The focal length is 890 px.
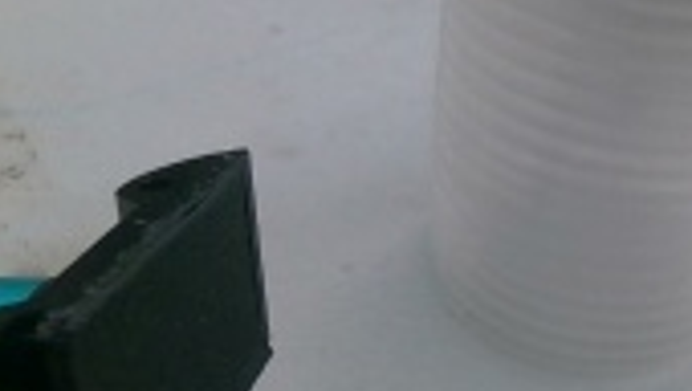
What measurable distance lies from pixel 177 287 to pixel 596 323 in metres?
0.097

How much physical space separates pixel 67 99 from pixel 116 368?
0.182m

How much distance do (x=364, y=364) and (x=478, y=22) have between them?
0.224ft

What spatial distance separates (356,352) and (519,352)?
0.103 feet

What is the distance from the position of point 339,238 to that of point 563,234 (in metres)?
0.063

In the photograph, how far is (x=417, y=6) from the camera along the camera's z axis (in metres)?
0.299

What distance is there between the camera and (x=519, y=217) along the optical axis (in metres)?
0.156

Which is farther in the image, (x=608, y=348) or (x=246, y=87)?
(x=246, y=87)

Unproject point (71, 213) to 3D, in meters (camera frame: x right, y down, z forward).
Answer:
(-0.058, 0.004, 0.208)

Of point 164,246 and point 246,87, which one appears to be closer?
point 164,246

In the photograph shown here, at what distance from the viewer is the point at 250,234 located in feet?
0.341

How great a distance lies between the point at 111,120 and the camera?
9.43 inches

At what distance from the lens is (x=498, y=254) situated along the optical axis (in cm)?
16.5

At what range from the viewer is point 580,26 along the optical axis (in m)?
0.132

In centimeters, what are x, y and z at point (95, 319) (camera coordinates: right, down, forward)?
(-1.9, 1.0, 7.3)

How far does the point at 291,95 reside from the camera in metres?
0.251

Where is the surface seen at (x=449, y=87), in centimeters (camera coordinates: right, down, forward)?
(1.9, -2.0, 16.3)

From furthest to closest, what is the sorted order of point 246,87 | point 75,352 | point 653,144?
point 246,87
point 653,144
point 75,352

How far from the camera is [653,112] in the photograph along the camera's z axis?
0.134 meters

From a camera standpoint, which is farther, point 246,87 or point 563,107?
point 246,87

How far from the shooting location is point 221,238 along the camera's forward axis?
9.6 cm

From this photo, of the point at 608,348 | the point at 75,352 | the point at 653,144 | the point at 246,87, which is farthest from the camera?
the point at 246,87

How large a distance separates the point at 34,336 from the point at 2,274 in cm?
13.0
